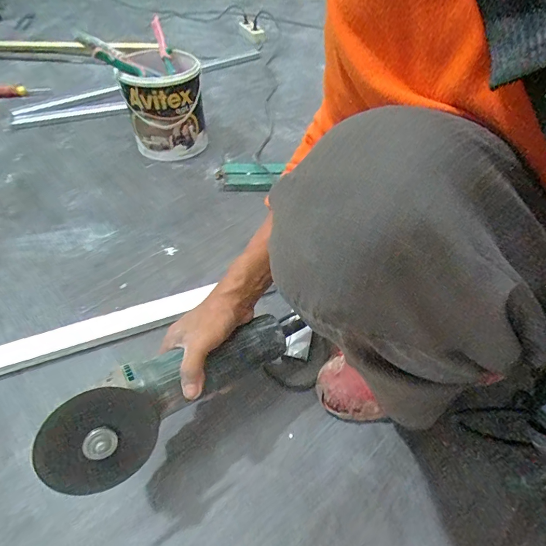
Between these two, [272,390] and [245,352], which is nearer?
[245,352]

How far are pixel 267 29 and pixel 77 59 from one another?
726 millimetres

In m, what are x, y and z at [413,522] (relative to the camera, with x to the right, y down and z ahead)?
(0.158, 0.282, 0.412)

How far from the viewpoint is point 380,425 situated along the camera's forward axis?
0.484 metres

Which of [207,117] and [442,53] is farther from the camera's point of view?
[207,117]

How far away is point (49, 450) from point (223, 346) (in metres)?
0.181

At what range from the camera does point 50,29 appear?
1355 mm

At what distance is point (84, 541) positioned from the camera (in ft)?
1.308

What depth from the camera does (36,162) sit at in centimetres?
86.2

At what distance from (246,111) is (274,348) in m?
0.832

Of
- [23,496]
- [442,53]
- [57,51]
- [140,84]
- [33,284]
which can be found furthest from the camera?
[57,51]

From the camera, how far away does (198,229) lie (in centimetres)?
73.3

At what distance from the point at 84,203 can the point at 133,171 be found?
15.3cm

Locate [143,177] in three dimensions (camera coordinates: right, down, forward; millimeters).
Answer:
(-307, -225, 864)

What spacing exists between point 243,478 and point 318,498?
0.091 m

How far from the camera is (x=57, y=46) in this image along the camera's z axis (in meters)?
1.420

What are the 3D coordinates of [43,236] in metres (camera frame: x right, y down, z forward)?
(-0.447, -0.071, 0.713)

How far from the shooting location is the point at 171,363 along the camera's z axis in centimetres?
39.1

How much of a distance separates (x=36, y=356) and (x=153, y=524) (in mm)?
290

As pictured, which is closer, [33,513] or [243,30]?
[33,513]

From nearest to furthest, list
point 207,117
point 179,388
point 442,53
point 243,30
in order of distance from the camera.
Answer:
point 442,53 < point 179,388 < point 207,117 < point 243,30

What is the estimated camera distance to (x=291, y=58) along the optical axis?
1.321m

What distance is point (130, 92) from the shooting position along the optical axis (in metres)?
0.772
